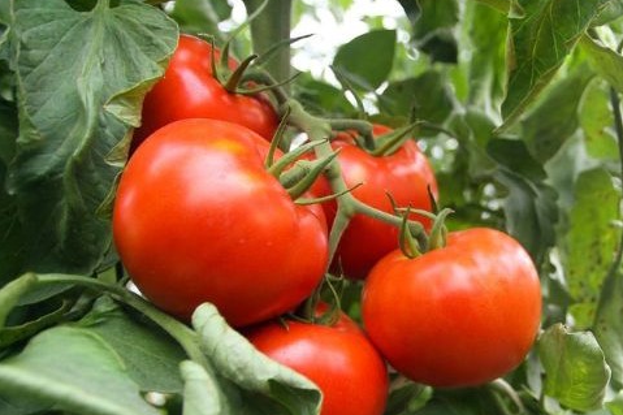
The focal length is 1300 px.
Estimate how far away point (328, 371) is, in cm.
49.6
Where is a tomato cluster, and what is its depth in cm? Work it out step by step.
Location: (281, 251)
Edge pixels: (137, 146), (515, 364)
Apparent size = √((515 − 137)² + (364 − 146)²) = 436 px
Real size ≈ 17.1 cm
Distance from the camera = focal length × real size ÷ apparent size = 1300 × 17.1 ÷ 436 = 51.0 cm
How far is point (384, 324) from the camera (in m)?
0.524
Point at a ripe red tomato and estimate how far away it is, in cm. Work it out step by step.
Location: (215, 225)
Edge pixels: (132, 158), (303, 298)
Apparent size = √((303 − 132)² + (298 − 158)²) = 221 px
Real size ≈ 8.1 cm
Distance from the camera = focal length × real size ÷ apparent size = 1300 × 8.1 ÷ 221 = 47.6 cm
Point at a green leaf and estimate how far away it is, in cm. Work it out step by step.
Location: (77, 116)
Edge pixels: (53, 269), (98, 7)
Apparent size = √((98 − 53)² + (269 − 7)²) = 266 px
Real size ≈ 9.8 cm
Distance from the camera = focal length × real size ÷ apparent size = 1300 × 9.8 ÷ 266 = 47.9 cm
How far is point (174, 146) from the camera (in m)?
0.480
